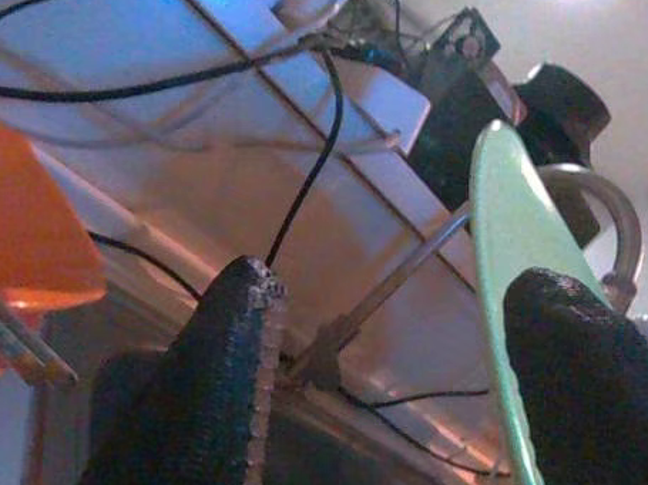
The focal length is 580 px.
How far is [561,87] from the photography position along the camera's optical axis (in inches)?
30.38

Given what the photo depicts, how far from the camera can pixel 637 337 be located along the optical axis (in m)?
0.07

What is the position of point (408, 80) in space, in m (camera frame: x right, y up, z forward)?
(0.073, 0.140, 0.505)

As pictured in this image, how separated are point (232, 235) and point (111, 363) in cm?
19.6

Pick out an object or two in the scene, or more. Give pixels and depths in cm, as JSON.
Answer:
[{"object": "curved tap", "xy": [620, 214], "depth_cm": 45.3}, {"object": "green plate", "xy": [513, 219], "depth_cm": 21.8}]

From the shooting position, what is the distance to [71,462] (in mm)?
274

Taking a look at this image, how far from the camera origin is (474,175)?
21.4cm

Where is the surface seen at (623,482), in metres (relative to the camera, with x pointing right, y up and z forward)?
(0.033, -0.027, 0.062)

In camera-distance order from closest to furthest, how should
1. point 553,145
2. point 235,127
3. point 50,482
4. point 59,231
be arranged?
point 50,482 < point 59,231 < point 235,127 < point 553,145

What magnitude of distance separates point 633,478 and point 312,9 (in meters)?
0.47

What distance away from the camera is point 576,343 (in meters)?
0.08

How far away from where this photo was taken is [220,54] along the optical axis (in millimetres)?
456

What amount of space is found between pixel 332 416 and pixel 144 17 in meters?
0.42

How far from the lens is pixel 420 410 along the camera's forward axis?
778 millimetres

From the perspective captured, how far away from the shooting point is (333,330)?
1.882 ft

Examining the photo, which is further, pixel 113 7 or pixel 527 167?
pixel 113 7

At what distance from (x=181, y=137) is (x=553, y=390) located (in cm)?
44.9

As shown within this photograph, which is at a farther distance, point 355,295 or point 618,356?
point 355,295
